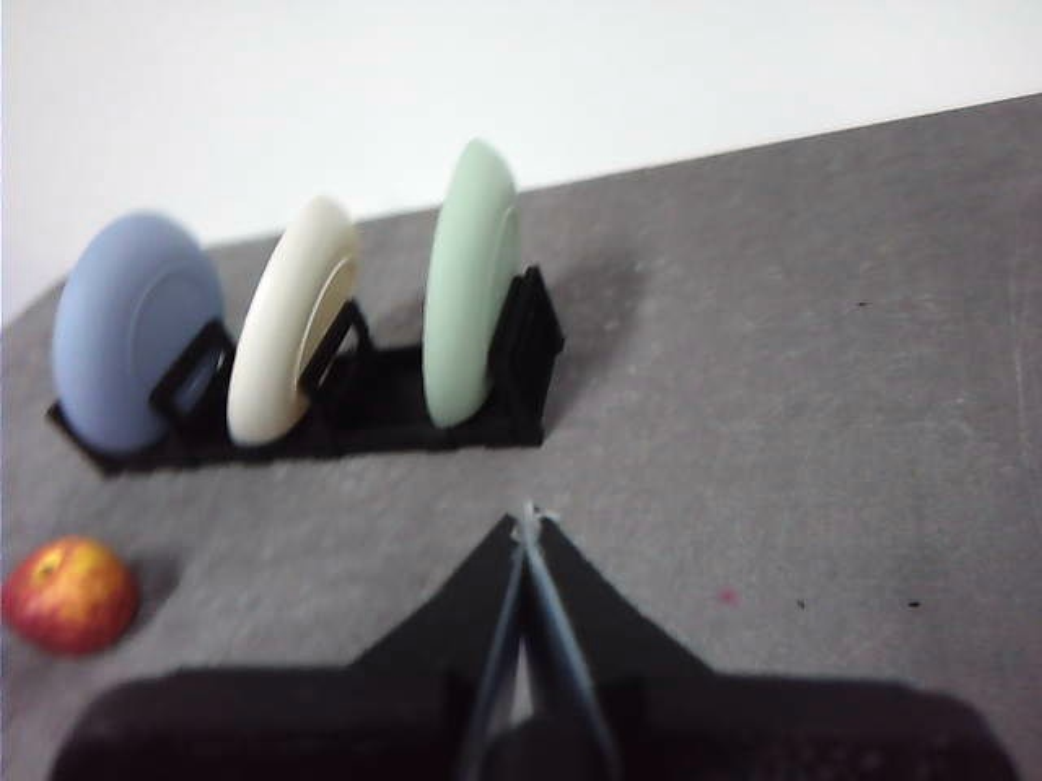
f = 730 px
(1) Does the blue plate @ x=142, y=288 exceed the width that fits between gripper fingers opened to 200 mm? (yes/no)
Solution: No.
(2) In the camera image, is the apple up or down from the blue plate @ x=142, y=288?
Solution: Down.
